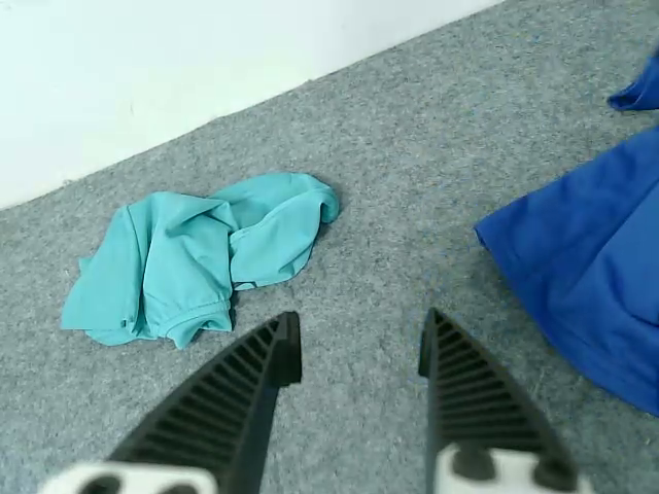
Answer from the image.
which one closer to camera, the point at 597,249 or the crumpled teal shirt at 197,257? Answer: the point at 597,249
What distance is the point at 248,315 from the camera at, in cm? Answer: 38.2cm
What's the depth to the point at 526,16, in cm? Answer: 44.3cm
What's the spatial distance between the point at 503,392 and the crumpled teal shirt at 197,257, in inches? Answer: 12.0in
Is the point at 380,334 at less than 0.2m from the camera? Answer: no
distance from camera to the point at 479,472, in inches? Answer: 2.9in
